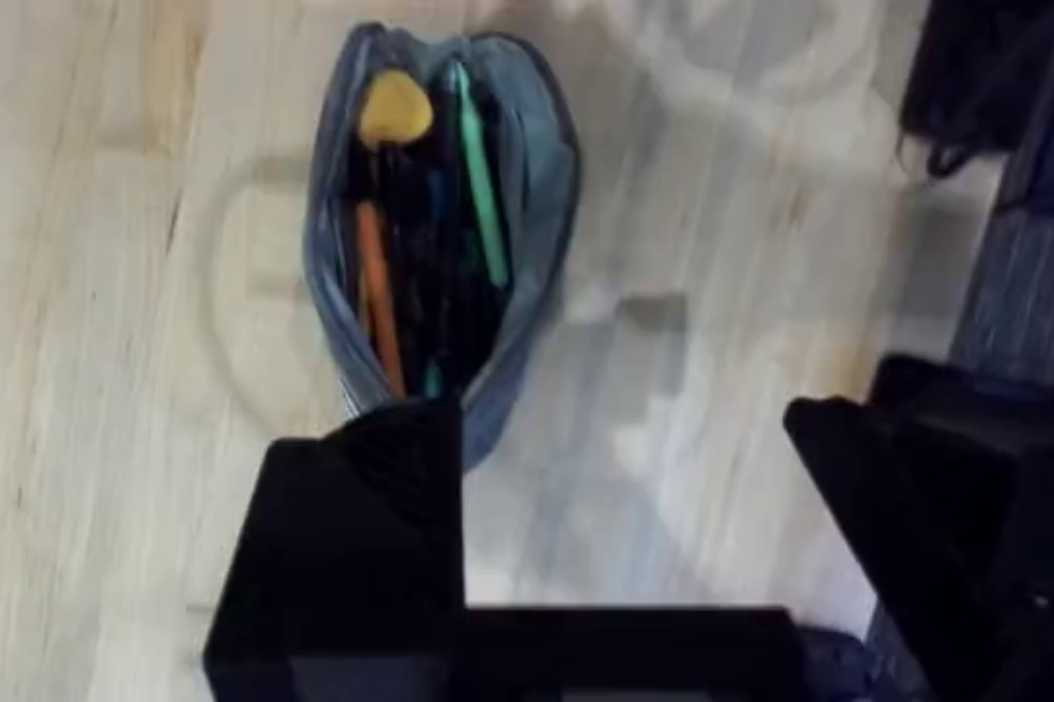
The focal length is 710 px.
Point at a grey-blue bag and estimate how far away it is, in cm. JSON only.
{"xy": [527, 176], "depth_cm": 33.7}
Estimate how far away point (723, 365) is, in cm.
40.9
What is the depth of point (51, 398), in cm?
38.8
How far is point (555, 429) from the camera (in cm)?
40.7
